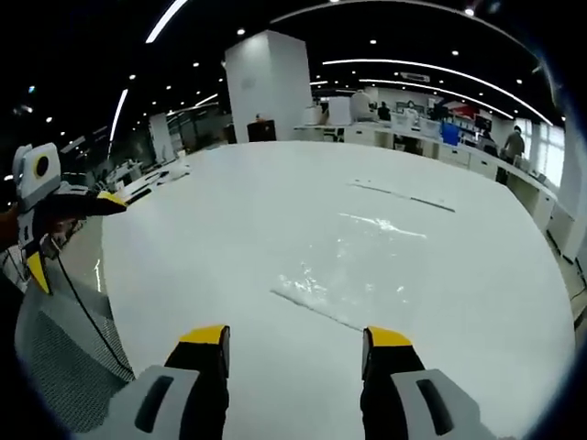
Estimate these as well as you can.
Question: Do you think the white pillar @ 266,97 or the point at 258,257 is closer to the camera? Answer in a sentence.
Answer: Measured from the camera, the closer of the white pillar @ 266,97 and the point at 258,257 is the point at 258,257.

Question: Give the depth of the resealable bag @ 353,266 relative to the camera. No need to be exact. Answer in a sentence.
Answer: Seen from the camera, the resealable bag @ 353,266 lies at a depth of 253 millimetres.

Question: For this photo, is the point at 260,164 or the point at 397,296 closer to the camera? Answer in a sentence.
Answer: Of the point at 260,164 and the point at 397,296, the lower depth value goes to the point at 397,296.

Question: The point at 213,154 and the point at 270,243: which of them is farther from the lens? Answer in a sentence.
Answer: In terms of distance to the camera, between the point at 213,154 and the point at 270,243 the larger belongs to the point at 213,154.

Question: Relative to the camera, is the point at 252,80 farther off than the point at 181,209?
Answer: yes

